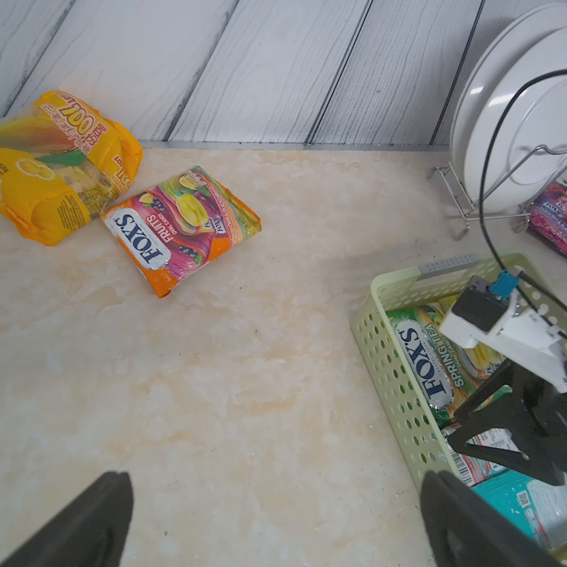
Question: Which vertical edge of the picture, right or left, is nearest to the yellow bag at column 50, row 162?
Answer: left

Question: Which side should I shove the teal packet at column 554, row 514 from, left or right, so it slides out of the frame across the closer side edge?
Answer: left

